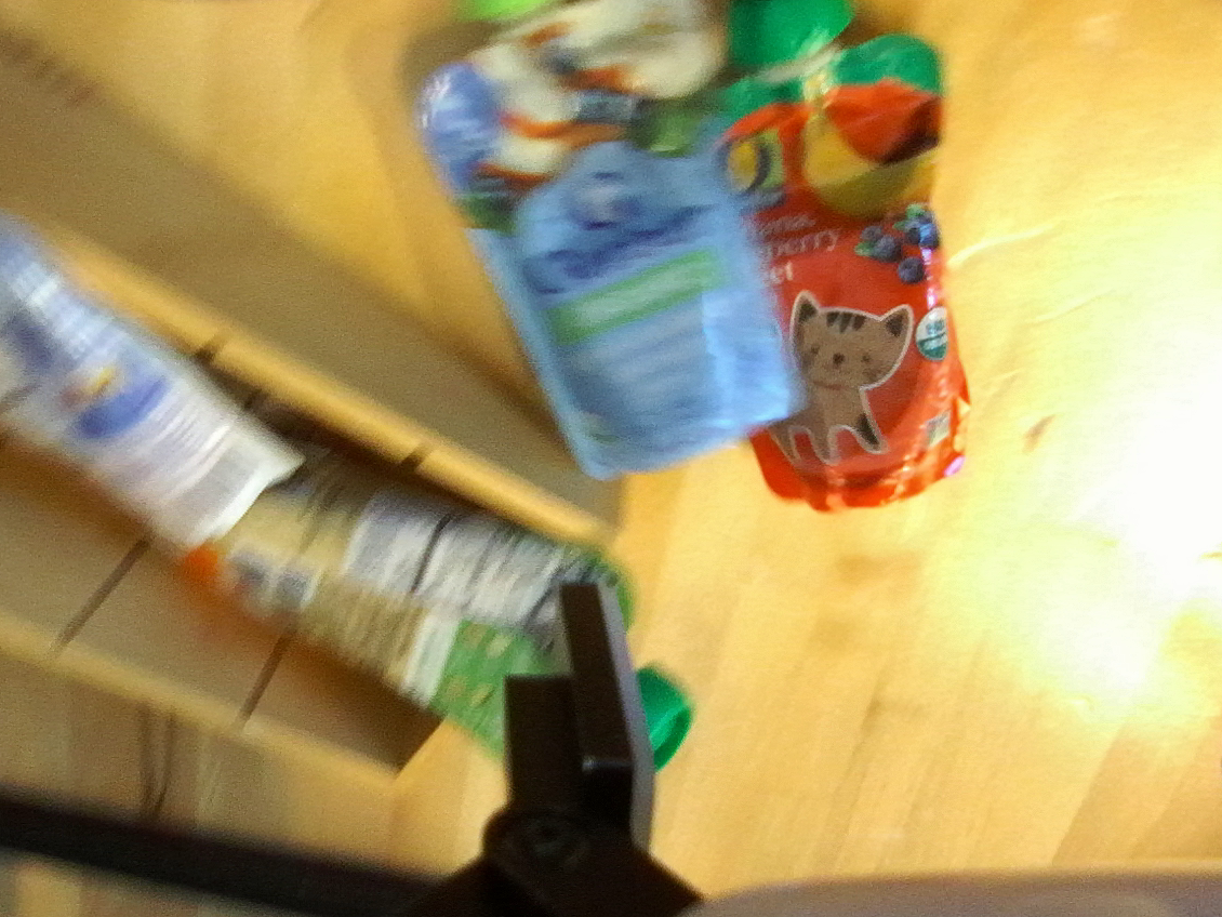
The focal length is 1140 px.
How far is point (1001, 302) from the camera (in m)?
0.340
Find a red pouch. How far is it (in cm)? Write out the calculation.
Location: (844, 222)
Edge pixels: (829, 94), (868, 505)
Apparent size = √((868 - 829)² + (505 - 94)²) = 413 px
True size ≈ 11.3 cm
Depth = focal length × true size / apparent size = 1140 × 11.3 / 413 = 31.2 cm
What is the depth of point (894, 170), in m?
0.295
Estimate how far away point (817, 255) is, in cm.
30.6
